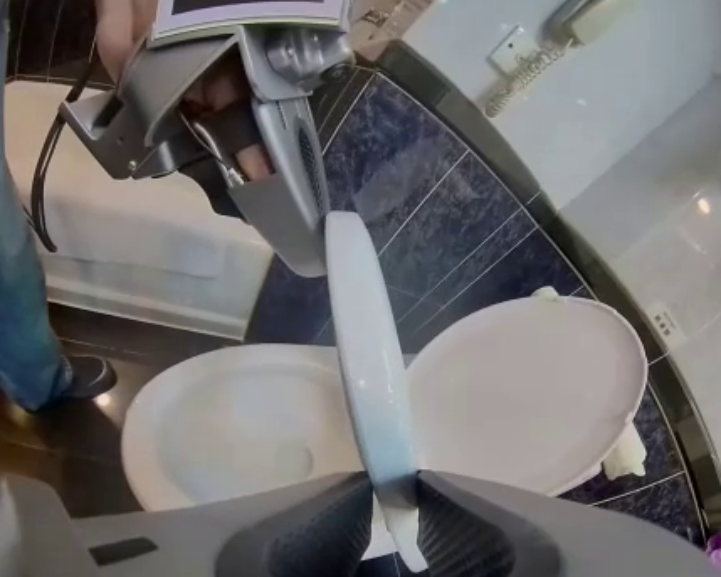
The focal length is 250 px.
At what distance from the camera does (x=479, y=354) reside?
43.2 centimetres

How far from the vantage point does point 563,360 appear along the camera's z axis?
32.1cm

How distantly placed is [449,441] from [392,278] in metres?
0.47

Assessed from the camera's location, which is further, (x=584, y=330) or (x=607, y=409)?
(x=584, y=330)

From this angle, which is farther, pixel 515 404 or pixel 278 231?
pixel 515 404

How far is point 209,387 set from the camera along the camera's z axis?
1.203ft

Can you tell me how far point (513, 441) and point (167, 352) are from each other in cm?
92.9

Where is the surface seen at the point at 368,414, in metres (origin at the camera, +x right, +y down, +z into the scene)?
(0.003, 0.050, 0.094)

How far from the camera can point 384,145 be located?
47.0 cm

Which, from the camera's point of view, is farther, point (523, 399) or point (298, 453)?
point (298, 453)

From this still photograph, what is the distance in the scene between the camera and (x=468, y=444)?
36.5 centimetres

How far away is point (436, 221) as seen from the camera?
60.7 cm

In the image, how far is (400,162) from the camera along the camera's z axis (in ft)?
1.63

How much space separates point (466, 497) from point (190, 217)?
68.3cm

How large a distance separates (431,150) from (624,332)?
474 mm

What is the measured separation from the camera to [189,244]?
1.923 feet

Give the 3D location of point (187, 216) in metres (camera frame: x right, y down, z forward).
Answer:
(-0.391, -0.175, 0.540)

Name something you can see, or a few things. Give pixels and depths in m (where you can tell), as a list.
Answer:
- toilet seat [363, 362]: 0.100 m
- bowl [236, 419]
- lid [530, 396]: 0.333 m
